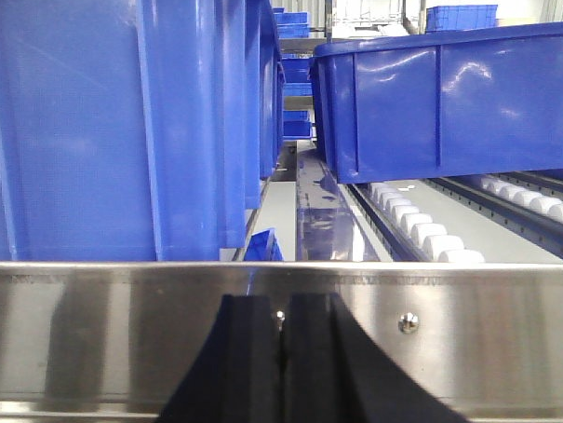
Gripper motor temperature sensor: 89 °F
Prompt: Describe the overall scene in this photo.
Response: The view looks along a shiny metal surface with a metal edge running across the front. Large blue plastic containers stand on the left and right, with more blue containers in the background. Rows of white rollers run along the right side, and the dark, blurry shape of what is likely the gripper shows at the bottom.

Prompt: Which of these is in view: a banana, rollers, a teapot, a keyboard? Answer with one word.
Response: Rollers

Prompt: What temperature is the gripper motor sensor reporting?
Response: The gripper motor sensor is reporting 89 °F.

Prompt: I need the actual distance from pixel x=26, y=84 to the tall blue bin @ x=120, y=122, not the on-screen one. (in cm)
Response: approx. 4.3 centimeters

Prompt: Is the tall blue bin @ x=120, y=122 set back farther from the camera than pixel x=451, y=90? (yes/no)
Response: no

